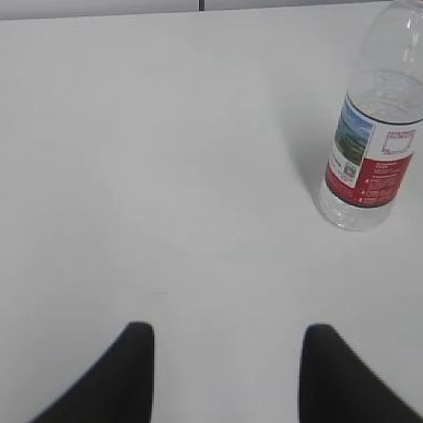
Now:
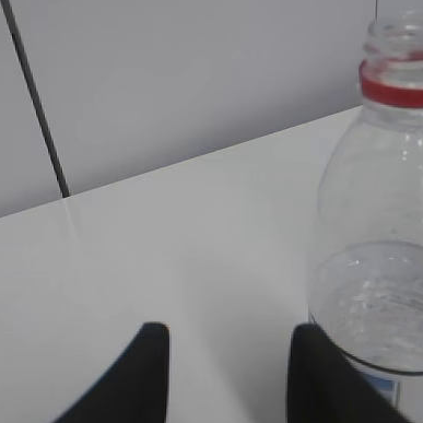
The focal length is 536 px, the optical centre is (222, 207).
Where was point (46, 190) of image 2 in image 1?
[189, 1]
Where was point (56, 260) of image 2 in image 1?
[193, 52]
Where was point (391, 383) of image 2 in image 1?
[371, 125]
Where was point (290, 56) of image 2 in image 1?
out of view
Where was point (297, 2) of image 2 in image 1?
out of view
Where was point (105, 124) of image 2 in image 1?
out of view
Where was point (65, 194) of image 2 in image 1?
[201, 8]
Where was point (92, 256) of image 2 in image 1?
[217, 55]
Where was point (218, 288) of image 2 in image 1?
[295, 95]
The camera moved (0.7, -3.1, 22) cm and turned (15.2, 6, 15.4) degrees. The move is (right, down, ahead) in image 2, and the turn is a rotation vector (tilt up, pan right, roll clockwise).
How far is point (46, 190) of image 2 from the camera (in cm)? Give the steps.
Match in image 1: (189, 1)
Lens distortion: small
Corrected for the turn = (189, 1) rotated by (-15.2, -6, -15.4) degrees = (103, 171)
Shift in x = 103 - 46 = 57 px
Pixels from centre = 103 - 222 = -119 px
Depth = (focal length * move right - pixels from centre * move ahead) / shift = (536 * 0.7 - (-119) * 22) / 57 = (375.2 - (-2618)) / 57 = 2993.2 / 57 = 52.5 cm
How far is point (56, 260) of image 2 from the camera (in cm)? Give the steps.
Match in image 1: (193, 52)
Lens distortion: small
Corrected for the turn = (193, 52) rotated by (-15.2, -6, -15.4) degrees = (118, 216)
Shift in x = 118 - 56 = 62 px
Pixels from centre = 118 - 222 = -104 px
Depth = (focal length * move right - pixels from centre * move ahead) / shift = (536 * 0.7 - (-104) * 22) / 62 = (375.2 - (-2288)) / 62 = 2663.2 / 62 = 43.0 cm
